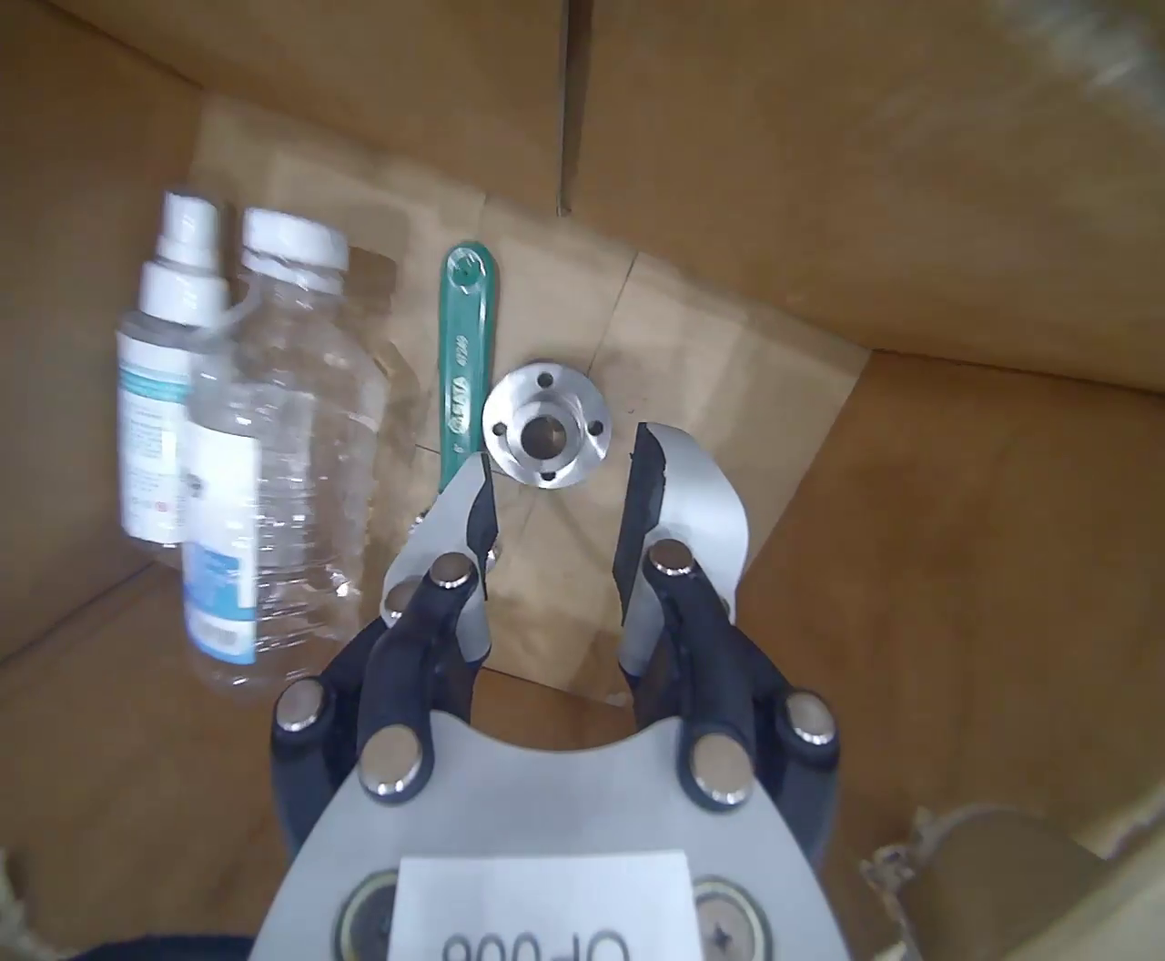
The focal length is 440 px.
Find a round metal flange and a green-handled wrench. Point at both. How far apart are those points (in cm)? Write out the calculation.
Round metal flange: pixel (547, 429), depth ≈ 18.4 cm
Green-handled wrench: pixel (464, 347), depth ≈ 17.5 cm
Gap in the image plane ≈ 4.6 cm
Depth gap = 18.4 - 17.5 = 0.9 cm
Total distance = sqrt(gap in the image plane^2 + depth gap^2) = sqrt(4.6^2 + 0.9^2) = 4.7 cm
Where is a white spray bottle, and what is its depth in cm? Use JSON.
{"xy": [169, 365], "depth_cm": 15.1}
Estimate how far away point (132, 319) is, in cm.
14.8
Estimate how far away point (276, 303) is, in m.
0.141
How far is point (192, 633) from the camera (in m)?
0.160
